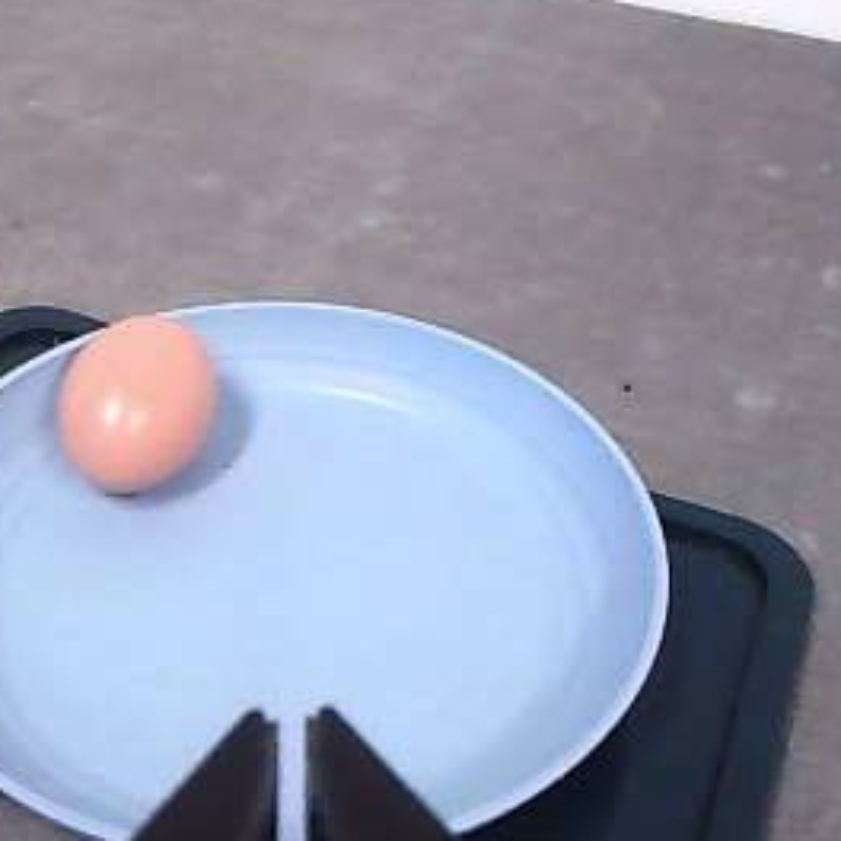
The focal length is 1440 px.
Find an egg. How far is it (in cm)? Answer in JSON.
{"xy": [138, 399], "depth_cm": 39.2}
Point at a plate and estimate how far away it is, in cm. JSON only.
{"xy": [453, 603], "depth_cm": 38.3}
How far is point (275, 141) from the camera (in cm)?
58.8
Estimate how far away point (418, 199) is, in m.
0.559
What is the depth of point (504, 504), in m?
0.406
